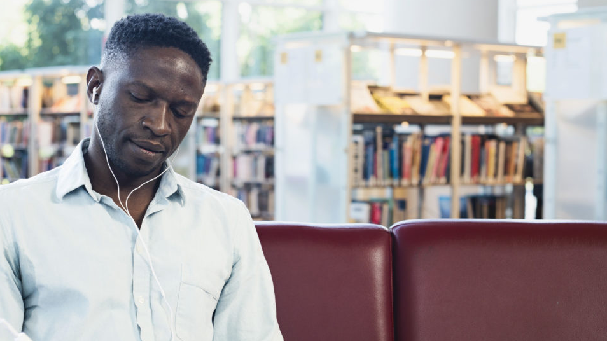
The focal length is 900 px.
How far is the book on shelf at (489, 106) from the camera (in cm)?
625.4
